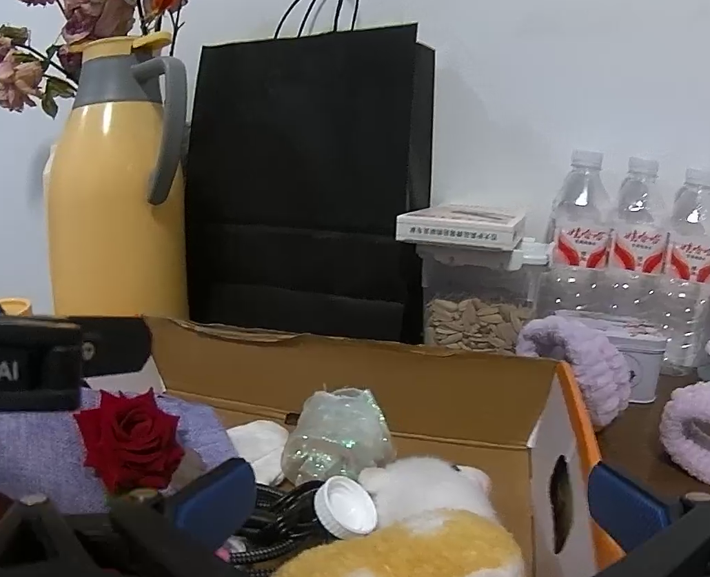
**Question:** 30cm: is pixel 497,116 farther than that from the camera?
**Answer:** Yes

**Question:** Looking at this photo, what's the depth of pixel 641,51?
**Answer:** 46.2cm

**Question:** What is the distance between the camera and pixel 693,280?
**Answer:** 44.6cm

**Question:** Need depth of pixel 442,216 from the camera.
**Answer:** 43.4cm

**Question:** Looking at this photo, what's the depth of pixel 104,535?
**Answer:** 7.6cm

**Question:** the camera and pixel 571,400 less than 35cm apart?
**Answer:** Yes

